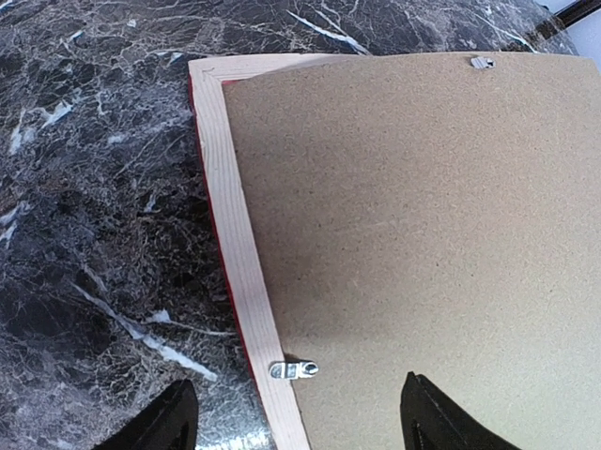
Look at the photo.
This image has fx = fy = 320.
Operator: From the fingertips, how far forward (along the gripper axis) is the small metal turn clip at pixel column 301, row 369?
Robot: 69 mm
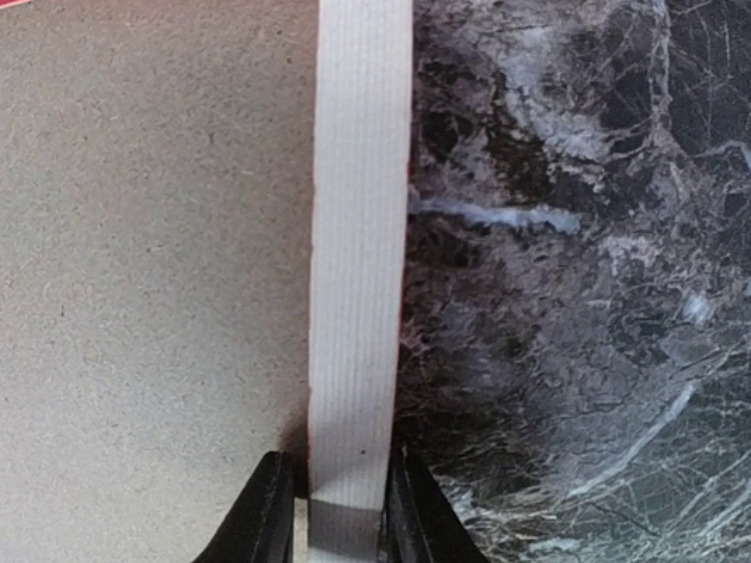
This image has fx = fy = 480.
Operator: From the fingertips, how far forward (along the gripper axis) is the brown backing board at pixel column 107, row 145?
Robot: 39 mm
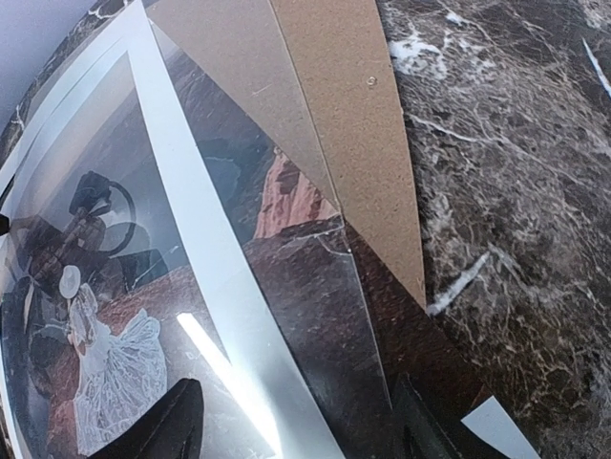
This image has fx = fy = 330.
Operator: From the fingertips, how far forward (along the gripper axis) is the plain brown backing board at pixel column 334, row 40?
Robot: 103 mm
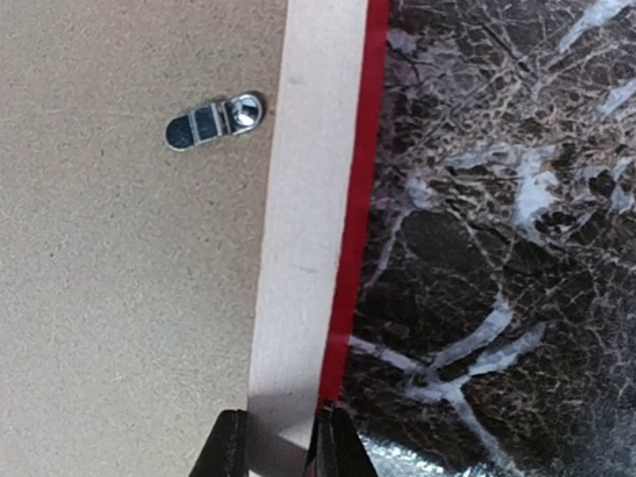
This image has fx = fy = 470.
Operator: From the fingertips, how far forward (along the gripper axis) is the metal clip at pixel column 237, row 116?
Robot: 41 mm
